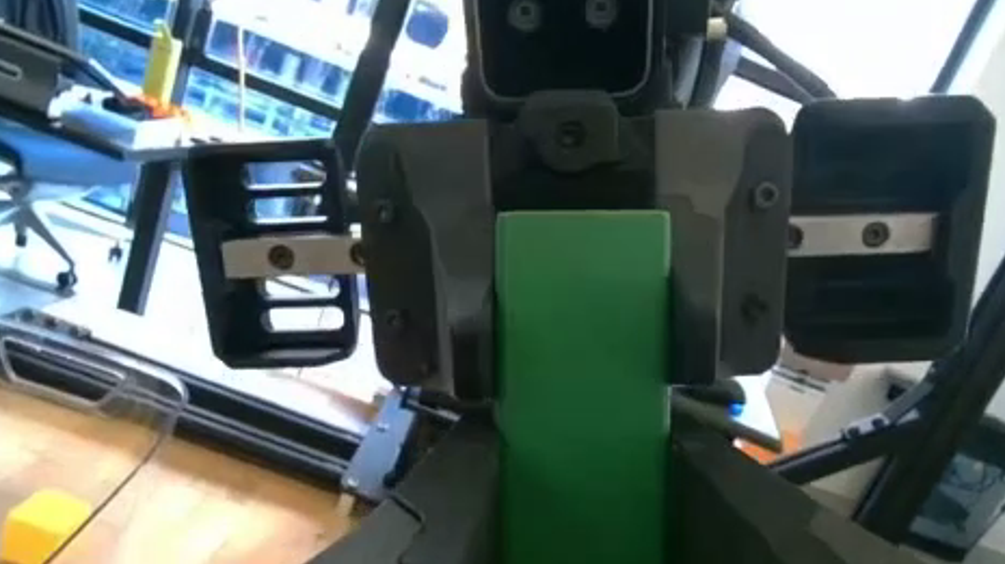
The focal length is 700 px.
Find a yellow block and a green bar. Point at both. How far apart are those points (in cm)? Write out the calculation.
Yellow block: at (48, 515), depth ≈ 39.8 cm
Green bar: at (582, 260), depth ≈ 9.7 cm
Gap across the image ≈ 30.6 cm
Depth gap = 39.8 - 9.7 = 30.1 cm
Total distance = √(gap across the image² + depth gap²) = √(30.6² + 30.1²) = 42.9 cm
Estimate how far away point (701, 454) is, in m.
0.087
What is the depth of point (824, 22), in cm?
323.0
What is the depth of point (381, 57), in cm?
103.8
